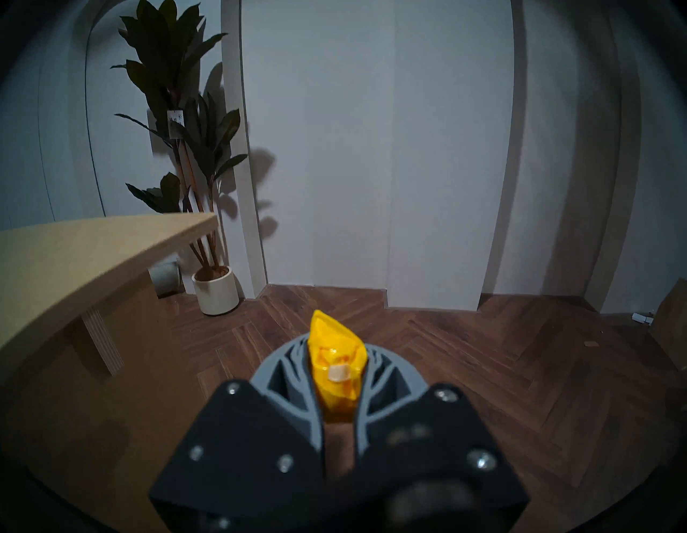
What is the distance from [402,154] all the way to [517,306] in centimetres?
106.9

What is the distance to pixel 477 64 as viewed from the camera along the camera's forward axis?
0.929 m

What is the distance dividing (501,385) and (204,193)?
1602mm

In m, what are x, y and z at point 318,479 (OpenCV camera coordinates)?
(-0.004, 0.045, 0.050)

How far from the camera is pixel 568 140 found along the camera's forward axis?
3.701ft

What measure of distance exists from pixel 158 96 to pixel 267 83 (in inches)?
21.86

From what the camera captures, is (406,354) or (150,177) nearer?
(406,354)

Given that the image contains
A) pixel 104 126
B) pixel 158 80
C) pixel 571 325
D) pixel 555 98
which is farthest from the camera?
pixel 104 126

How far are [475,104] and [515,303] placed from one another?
108.6cm

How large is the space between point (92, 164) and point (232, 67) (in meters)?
1.341

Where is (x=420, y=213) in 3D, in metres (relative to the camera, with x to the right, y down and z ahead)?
(0.385, -0.254, 1.224)

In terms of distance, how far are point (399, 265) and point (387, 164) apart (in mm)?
526

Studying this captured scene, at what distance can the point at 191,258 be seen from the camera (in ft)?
4.960

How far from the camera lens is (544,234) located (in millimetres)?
1349

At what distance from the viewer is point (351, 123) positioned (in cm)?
127.6

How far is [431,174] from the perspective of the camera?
1.144 m

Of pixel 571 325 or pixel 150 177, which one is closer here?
pixel 571 325

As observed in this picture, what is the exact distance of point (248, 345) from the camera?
118.8 cm

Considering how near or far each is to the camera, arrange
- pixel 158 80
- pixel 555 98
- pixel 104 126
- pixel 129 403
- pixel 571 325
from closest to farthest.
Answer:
pixel 129 403
pixel 158 80
pixel 555 98
pixel 571 325
pixel 104 126

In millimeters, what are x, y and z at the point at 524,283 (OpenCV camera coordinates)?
(1120, 102, 1484)

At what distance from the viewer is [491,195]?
1138 mm

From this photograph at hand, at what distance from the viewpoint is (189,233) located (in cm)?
28.4

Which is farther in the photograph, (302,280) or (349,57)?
(302,280)
